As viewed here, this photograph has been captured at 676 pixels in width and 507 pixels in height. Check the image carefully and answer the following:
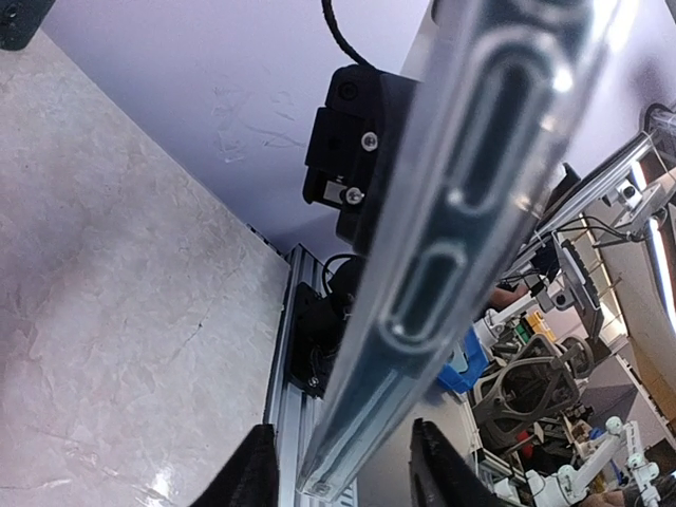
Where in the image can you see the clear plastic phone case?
[486, 158]

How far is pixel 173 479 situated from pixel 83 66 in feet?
2.172

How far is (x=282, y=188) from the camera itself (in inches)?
24.71

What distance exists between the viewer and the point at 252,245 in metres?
0.550

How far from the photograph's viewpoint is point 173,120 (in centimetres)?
56.1

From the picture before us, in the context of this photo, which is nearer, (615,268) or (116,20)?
(116,20)

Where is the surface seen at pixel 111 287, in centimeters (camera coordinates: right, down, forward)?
(-20.4, 3.0, 29.2)

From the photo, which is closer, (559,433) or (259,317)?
(259,317)

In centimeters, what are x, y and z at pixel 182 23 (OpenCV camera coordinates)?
(-25.1, -36.9, 48.3)

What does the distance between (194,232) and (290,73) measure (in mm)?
288

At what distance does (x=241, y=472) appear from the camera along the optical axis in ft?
0.227

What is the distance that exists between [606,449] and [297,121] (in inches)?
44.27

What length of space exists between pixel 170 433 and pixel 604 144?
0.813 m

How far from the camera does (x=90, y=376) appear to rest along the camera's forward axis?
8.84 inches

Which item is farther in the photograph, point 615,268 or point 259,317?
point 615,268

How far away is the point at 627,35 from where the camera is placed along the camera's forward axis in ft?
1.538

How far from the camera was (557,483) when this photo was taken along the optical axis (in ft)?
2.244

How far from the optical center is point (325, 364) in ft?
1.507
